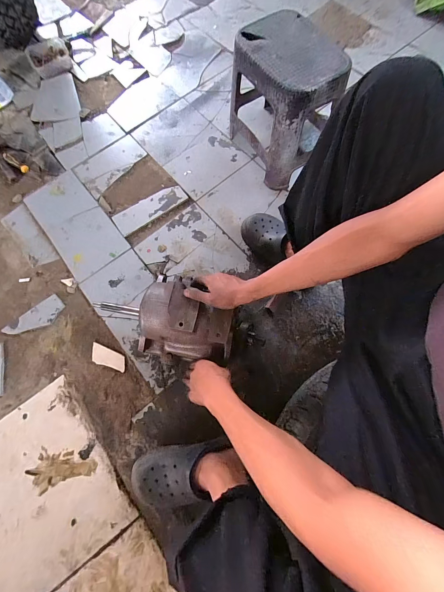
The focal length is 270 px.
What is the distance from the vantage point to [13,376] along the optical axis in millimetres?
758

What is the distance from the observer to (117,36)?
1.108m

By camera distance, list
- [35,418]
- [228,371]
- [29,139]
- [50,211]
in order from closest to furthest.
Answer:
1. [228,371]
2. [35,418]
3. [50,211]
4. [29,139]

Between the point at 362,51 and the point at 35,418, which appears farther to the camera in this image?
the point at 362,51

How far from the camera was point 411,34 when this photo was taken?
40.24 inches

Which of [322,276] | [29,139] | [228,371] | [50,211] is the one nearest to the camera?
[322,276]

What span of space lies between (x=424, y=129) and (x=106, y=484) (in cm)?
92.3

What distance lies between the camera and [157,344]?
2.064ft

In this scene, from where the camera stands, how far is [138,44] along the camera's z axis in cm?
107.9

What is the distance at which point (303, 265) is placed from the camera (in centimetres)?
43.3

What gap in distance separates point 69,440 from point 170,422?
0.878 ft

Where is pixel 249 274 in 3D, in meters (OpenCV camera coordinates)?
(0.082, -0.065, 0.793)

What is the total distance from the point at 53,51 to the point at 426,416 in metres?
1.613

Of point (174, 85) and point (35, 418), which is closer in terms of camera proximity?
point (35, 418)

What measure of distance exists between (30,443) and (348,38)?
5.817 ft

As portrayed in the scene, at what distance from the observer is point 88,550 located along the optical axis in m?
0.650

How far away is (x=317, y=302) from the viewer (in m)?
0.765

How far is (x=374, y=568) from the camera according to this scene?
8.30 inches

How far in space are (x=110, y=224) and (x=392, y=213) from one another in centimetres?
79.5

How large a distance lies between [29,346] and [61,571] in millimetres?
526

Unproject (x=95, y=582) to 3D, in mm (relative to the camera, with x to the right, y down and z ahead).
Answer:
(-279, 631, 633)

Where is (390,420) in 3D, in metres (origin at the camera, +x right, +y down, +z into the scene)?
(0.222, 0.163, 0.364)

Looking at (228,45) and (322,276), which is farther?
(228,45)
